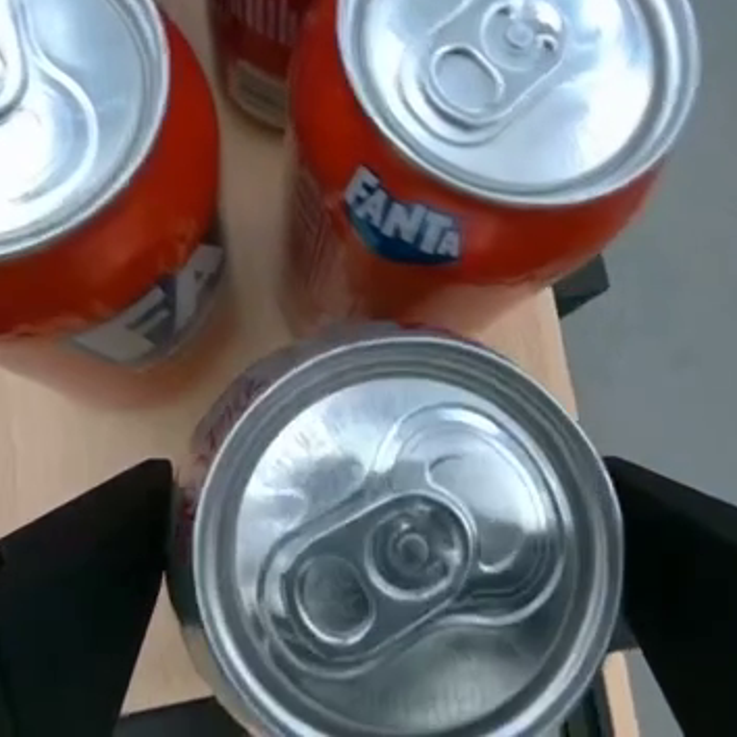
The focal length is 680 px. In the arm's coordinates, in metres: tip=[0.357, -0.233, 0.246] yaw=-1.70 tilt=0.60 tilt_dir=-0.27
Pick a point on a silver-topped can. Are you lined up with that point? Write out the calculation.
Silver-topped can: pixel (407, 540)
Going straight down, the gripper lands at: (389, 480)
Offset right in the picture ≈ -0.003 m
Offset up in the picture ≈ -0.008 m
Picture right, in the arm's axes = (cos(yaw), sin(yaw)) = (cos(-1.70), sin(-1.70)) = (-0.129, -0.992)
Picture up, in the arm's axes = (-sin(yaw), cos(yaw)) = (0.992, -0.129)
Move = offset right × picture right + offset up × picture up = -0.003 × (-0.129, -0.992) + (-0.008) × (0.992, -0.129) = (-0.008, 0.004) m
Target = tip + move = (0.357, -0.233) + (-0.008, 0.004) = (0.349, -0.229) m
Distance to move = √((-0.008)² + 0.004²) = 0.009 m
Lined up (within 0.02 m)? 0.009 < 0.02, so yes
